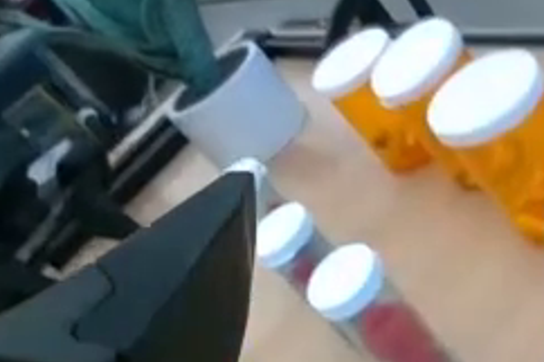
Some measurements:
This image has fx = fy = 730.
Can you estimate how wide the round white cap located at 347,277 actually is (m)? A rough figure will do.
0.03 metres
